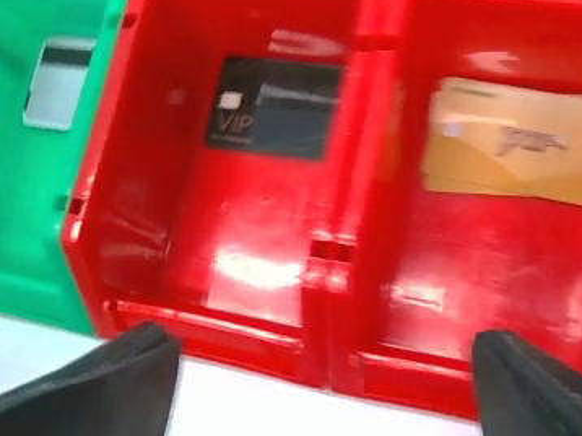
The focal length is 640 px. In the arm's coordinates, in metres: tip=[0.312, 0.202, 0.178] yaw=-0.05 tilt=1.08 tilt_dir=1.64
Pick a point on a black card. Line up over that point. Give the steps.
Black card: pixel (275, 104)
Where the gripper would land: (397, 364)
Error right in the image ~ -0.068 m
Error up in the image ~ 0.143 m
Image right, in the arm's axes = (cos(yaw), sin(yaw)) = (cos(-0.05), sin(-0.05)) = (0.999, -0.050)
Image up, in the arm's axes = (-sin(yaw), cos(yaw)) = (0.050, 0.999)
Move = error right * image right + error up * image up = -0.068 * (0.999, -0.050) + 0.143 * (0.050, 0.999) = (-0.061, 0.146) m
New position = tip + move = (0.312, 0.202) + (-0.061, 0.146) = (0.251, 0.348) m
Distance to move = sqrt((-0.061)**2 + 0.146**2) = 0.158 m
Lined up before moving (within 0.02 m)? 0.158 >= 0.02, so no
